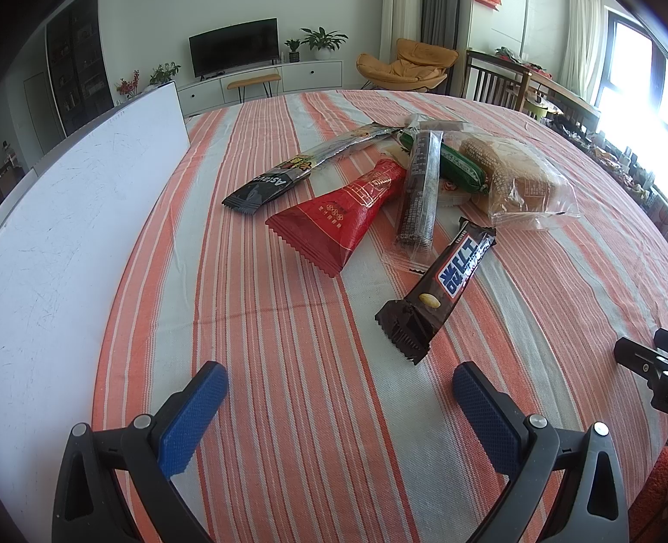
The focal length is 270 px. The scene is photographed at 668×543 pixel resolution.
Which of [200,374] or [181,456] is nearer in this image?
[181,456]

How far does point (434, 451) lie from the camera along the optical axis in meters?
0.085

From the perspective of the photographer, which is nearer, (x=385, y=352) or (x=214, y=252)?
(x=385, y=352)

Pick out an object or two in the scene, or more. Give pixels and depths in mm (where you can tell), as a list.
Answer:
- clear-wrapped dark stick (420, 189)
- white board (76, 206)
- green pack (461, 169): 167 mm
- red packet (344, 215): 137 mm
- brown chocolate bar (439, 288): 116 mm
- striped tablecloth (292, 336): 123 mm

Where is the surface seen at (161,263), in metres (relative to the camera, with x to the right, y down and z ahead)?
(-0.119, -0.007, 0.157)

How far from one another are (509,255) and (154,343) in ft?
0.759

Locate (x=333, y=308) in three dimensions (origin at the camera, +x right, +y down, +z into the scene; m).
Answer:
(0.000, 0.019, 0.133)

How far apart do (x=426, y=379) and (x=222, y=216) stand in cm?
17.3

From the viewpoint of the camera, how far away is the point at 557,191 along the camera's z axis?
139 millimetres

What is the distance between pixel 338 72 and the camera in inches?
83.63

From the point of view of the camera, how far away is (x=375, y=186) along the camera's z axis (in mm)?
150

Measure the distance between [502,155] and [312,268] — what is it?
156 mm

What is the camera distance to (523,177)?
0.138 metres

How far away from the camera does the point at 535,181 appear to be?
13.8 centimetres

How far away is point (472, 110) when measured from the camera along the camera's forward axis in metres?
0.423

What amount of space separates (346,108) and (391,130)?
141 mm

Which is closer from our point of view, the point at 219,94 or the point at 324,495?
the point at 324,495

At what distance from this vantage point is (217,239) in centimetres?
16.9
